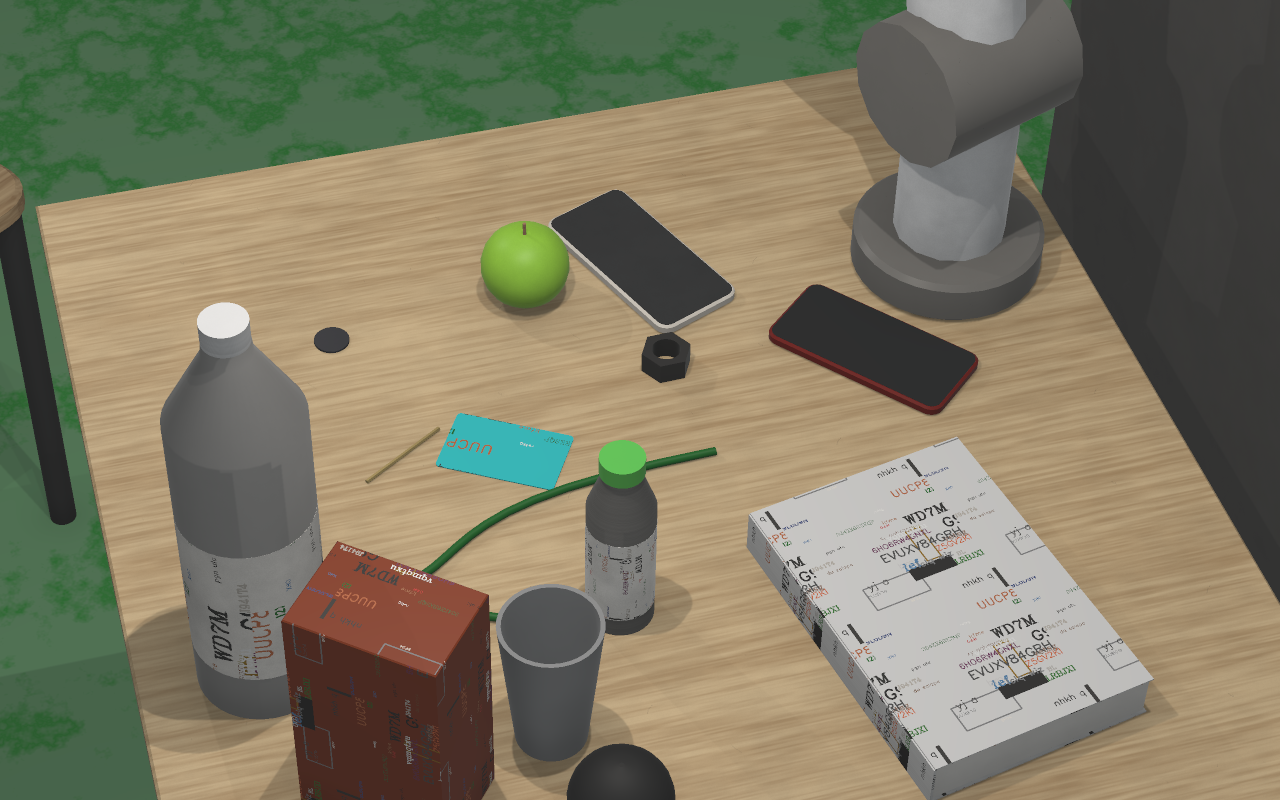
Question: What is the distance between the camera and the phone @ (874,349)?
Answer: 2.05 m

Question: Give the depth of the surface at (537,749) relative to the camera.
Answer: 1.78 m

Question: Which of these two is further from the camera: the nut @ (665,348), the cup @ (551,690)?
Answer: the nut

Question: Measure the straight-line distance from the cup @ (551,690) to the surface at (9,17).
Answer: 2.17 m

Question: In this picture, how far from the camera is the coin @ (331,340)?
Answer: 2.05 m

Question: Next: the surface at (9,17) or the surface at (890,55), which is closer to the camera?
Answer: the surface at (890,55)

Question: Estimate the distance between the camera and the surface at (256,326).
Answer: 2.07 m

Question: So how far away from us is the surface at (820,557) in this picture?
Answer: 1.87 m

